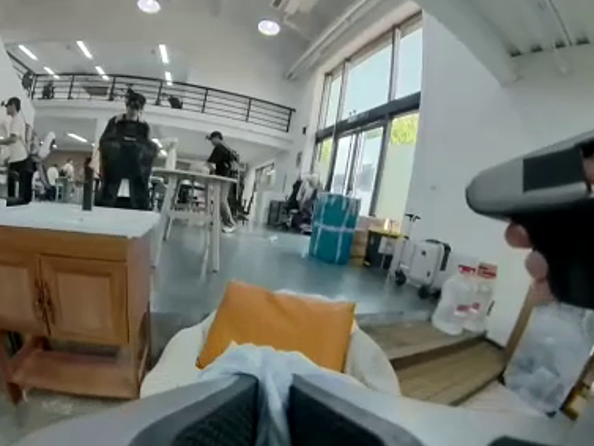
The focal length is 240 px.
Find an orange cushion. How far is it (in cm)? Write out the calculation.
Location: (290, 322)
Endpoints: (212, 323), (345, 348)
Apparent size = √((345 − 212)² + (348 − 323)²) = 135 px
True size ≈ 50.8 cm
Depth = focal length × true size ÷ apparent size = 240 × 50.8 ÷ 135 = 90.3 cm
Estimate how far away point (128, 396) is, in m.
0.748
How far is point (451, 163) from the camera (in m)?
2.354
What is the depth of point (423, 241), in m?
2.191
